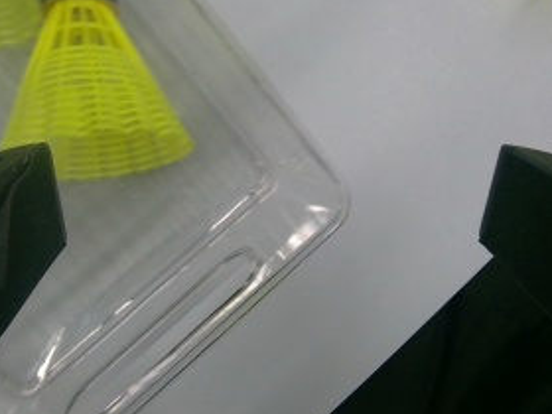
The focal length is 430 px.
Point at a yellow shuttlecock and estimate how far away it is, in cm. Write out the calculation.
Location: (93, 109)
Opposite edges: (8, 127), (138, 57)
Apparent size = √((138 - 8)² + (127 - 57)²) = 148 px
Physical size ≈ 4.6 cm
Depth = focal length · physical size / apparent size = 430 · 4.6 / 148 = 13.4 cm
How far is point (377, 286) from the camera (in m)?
0.224
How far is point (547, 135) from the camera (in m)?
0.238
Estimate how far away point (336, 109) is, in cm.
20.6
